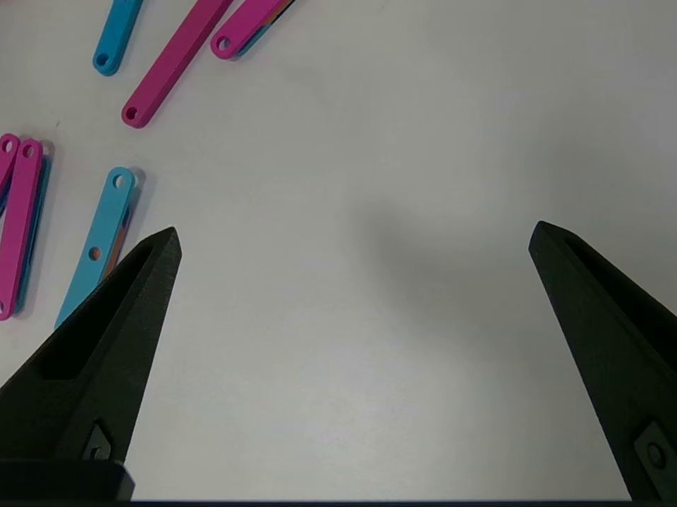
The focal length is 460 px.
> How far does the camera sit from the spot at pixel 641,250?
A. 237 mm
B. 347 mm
A
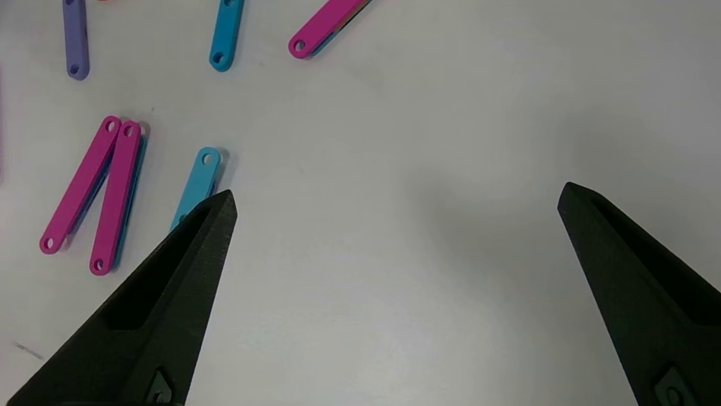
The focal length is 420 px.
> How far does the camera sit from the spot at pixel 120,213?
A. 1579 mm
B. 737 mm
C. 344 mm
C
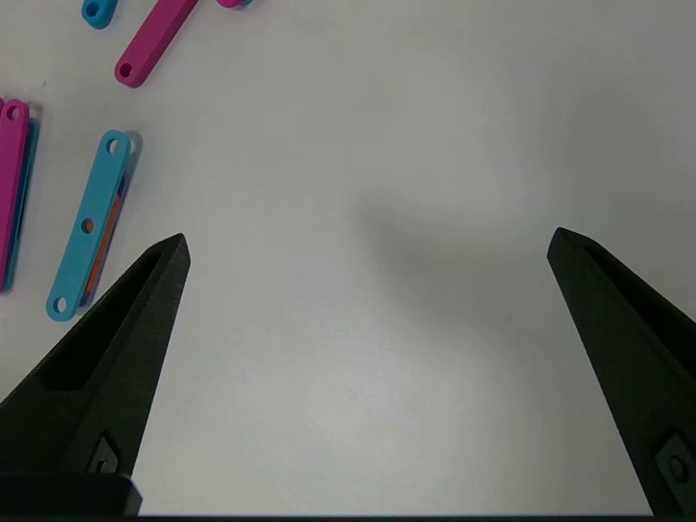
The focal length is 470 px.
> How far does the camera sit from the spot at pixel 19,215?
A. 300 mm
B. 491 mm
A
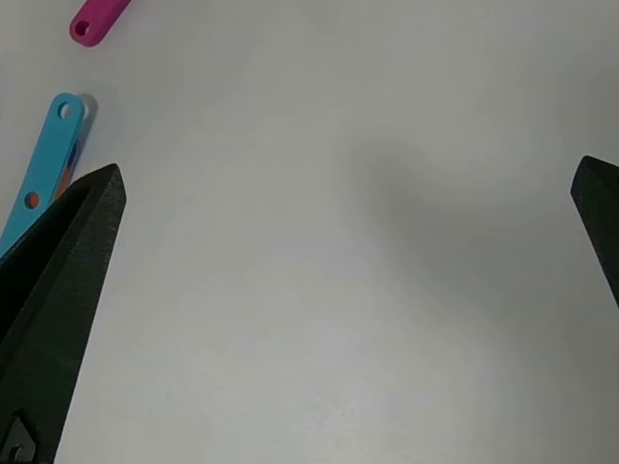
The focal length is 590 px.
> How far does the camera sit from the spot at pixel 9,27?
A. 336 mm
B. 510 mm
A
